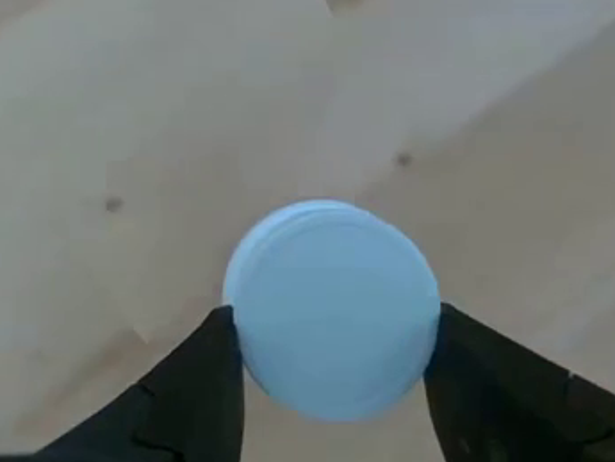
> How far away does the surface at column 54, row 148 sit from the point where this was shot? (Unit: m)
0.158
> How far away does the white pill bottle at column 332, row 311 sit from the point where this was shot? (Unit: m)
0.099
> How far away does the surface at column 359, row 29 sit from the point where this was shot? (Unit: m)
0.170
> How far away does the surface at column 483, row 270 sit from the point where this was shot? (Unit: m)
0.183
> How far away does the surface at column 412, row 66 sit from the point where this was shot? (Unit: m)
0.174
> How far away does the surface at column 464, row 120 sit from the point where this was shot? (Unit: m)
0.178
